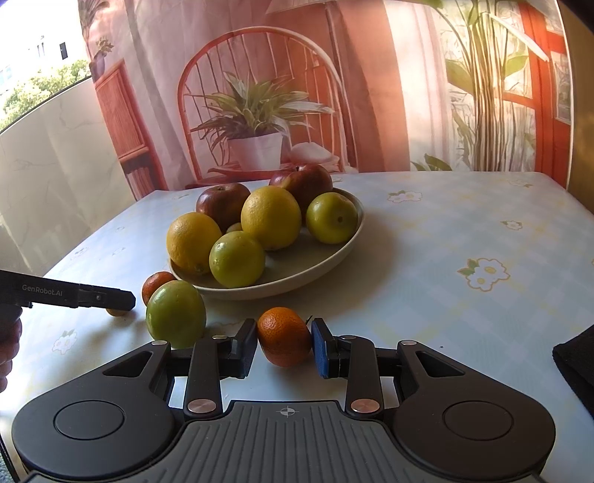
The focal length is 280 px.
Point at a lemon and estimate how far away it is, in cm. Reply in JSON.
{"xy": [271, 213], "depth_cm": 24.0}
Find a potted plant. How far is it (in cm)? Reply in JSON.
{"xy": [258, 113], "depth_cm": 53.8}
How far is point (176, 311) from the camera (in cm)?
17.6
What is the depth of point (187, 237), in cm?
24.1
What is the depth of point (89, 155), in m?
0.850
